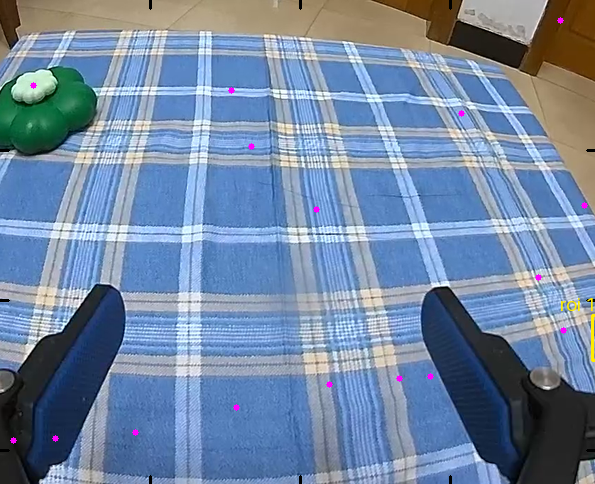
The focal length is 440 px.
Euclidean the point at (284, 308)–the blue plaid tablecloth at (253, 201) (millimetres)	80
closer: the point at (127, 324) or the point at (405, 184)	point at (127, 324)
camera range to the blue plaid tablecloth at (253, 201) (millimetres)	288
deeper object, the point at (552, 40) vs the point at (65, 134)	point at (552, 40)
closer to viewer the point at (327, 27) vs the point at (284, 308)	point at (284, 308)
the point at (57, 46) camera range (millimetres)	373
